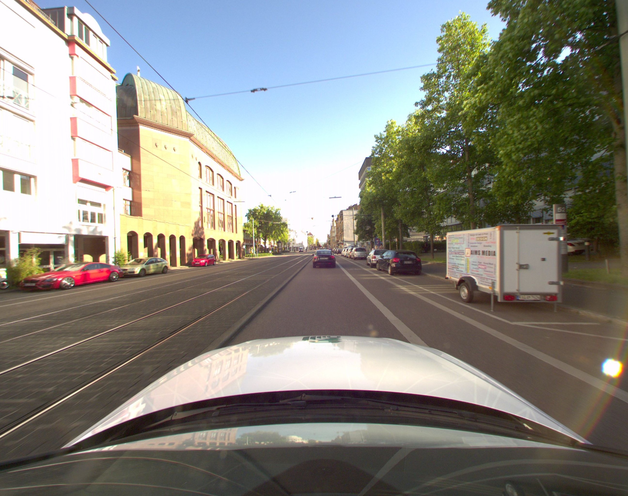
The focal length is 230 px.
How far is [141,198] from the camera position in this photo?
2569 cm

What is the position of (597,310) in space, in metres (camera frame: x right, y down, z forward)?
(6.21, 1.39, 5.23)

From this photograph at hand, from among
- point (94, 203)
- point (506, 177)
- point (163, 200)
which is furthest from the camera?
point (163, 200)

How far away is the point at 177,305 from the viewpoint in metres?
6.88

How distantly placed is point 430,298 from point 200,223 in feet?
106

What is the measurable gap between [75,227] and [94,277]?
447cm

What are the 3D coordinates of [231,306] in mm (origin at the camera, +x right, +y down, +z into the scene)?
(-2348, 1602, 6331)

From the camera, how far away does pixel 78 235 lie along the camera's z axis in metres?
15.9

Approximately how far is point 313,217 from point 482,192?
20310 mm

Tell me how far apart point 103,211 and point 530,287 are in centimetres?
2497

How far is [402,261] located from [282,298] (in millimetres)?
8069

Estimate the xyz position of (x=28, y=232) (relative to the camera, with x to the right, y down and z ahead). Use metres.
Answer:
(-16.24, -0.76, 13.15)

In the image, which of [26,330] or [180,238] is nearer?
[26,330]

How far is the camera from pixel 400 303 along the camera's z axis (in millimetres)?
6657

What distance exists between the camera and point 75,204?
51.8 ft

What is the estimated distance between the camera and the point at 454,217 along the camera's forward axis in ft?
55.4

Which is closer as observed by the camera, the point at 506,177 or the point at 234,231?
the point at 506,177

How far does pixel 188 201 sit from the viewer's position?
28.9m

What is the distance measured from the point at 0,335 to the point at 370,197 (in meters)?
27.8

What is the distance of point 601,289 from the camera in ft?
22.8

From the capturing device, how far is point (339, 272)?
51.7 feet

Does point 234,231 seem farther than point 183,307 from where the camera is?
Yes

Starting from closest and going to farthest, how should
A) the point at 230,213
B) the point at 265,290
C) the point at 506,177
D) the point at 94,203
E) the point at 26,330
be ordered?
the point at 26,330 < the point at 265,290 < the point at 506,177 < the point at 94,203 < the point at 230,213
